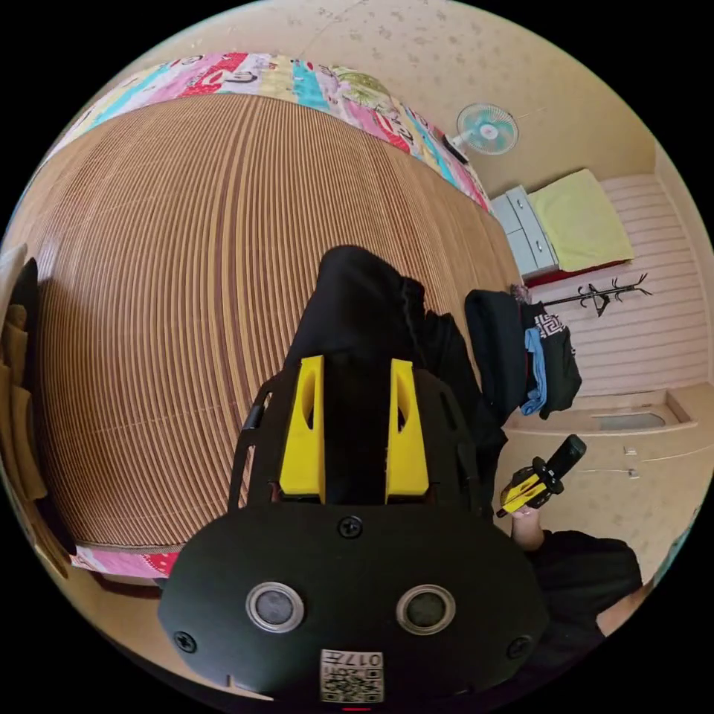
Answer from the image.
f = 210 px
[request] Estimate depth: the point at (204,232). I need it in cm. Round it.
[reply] 18
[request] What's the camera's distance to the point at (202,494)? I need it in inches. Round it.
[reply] 6
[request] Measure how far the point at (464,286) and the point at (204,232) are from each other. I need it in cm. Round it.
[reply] 57
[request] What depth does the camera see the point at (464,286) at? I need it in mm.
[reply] 501
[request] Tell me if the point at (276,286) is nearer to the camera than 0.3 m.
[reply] Yes
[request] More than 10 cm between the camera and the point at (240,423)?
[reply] Yes
